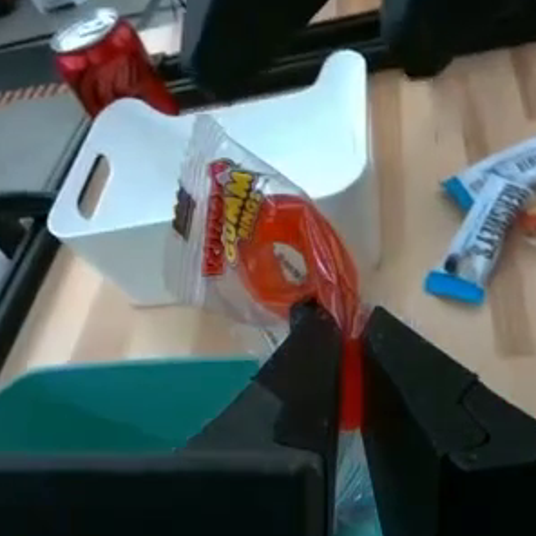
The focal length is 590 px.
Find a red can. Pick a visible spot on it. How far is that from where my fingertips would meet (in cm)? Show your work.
Where the fingertips would meet: pixel (347, 330), depth: about 11.0 cm
Red can: pixel (109, 71), depth: about 42.4 cm
Forward = object depth - fingertip depth = 42.4 - 11.0 = 31.4 cm
Right of the fingertips: about -14.3 cm
Down from the fingertips: about -13.2 cm
Straight-line distance = sqrt(forward^2 + right^2 + down^2) = sqrt(31.4^2 + (-14.3)^2 + (-13.2)^2) = 36.9 cm
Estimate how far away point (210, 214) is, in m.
0.112
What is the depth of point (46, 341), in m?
0.395
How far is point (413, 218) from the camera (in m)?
0.377
